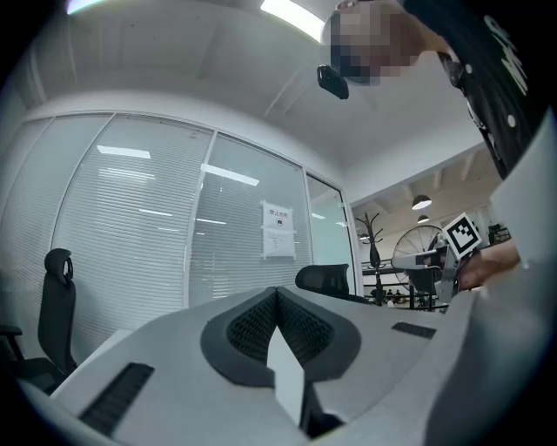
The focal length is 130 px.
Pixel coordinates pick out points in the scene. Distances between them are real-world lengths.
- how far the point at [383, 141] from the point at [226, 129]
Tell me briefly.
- About 8.1 feet.
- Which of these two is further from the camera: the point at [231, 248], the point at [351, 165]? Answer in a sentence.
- It's the point at [351, 165].
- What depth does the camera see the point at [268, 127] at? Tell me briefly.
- About 4.9 feet.
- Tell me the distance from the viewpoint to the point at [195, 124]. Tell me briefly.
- 3.0 feet, roughly.
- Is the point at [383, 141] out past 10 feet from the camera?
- no
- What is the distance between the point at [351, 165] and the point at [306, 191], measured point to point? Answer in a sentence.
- I get 4.7 feet.
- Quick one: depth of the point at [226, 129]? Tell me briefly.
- Depth: 3.7 feet.
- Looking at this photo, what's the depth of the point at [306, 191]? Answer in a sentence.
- It's about 4.8 feet away.
